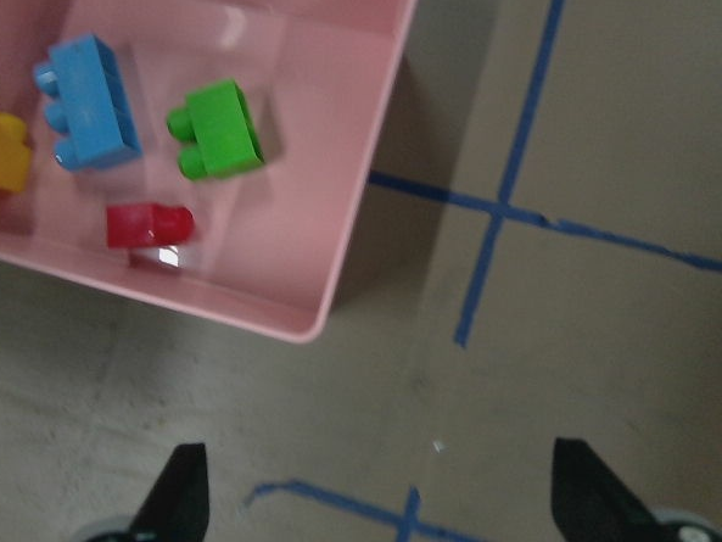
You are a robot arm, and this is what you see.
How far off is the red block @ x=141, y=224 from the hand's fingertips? around 29.5 cm
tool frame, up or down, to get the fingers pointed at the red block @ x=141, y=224 up
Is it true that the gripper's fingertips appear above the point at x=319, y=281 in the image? no
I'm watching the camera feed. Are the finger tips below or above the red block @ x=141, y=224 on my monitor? below
